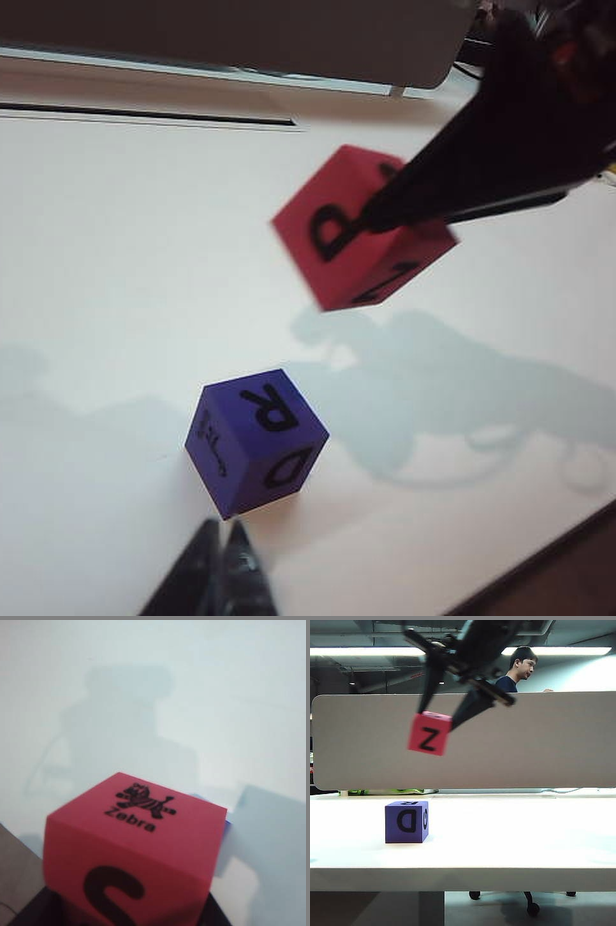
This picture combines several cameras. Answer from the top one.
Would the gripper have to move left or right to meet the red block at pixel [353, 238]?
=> right
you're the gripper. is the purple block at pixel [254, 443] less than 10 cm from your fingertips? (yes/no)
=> no
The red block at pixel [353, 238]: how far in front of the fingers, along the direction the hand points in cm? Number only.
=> 16.9
